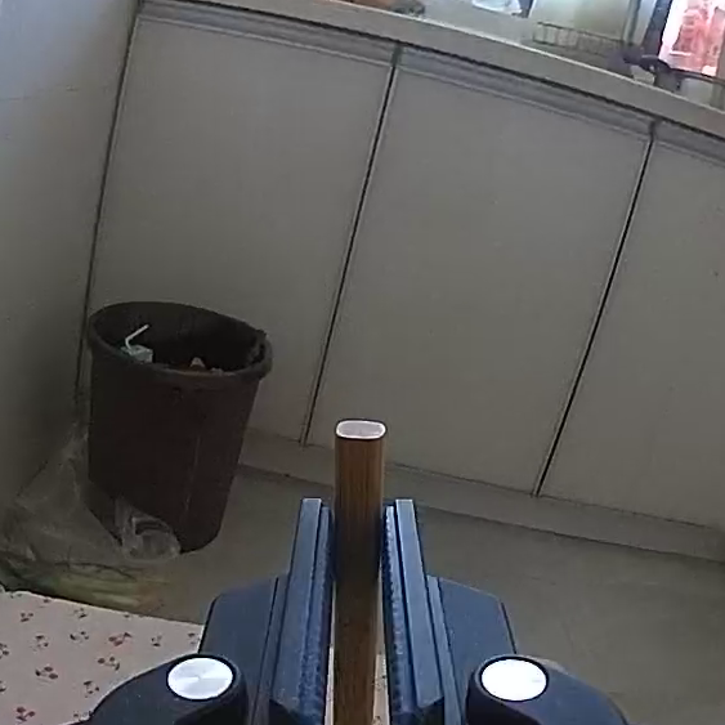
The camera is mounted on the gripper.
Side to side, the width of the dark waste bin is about 8.4 inches.
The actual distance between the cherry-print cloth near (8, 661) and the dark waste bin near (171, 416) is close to 19.9 inches.
